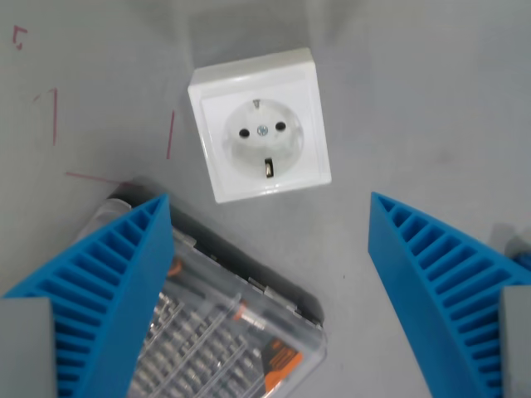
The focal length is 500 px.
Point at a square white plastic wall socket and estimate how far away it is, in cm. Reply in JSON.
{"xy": [257, 105], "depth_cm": 24.4}
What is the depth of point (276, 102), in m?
0.240
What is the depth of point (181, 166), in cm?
30.2
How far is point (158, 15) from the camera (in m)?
0.267
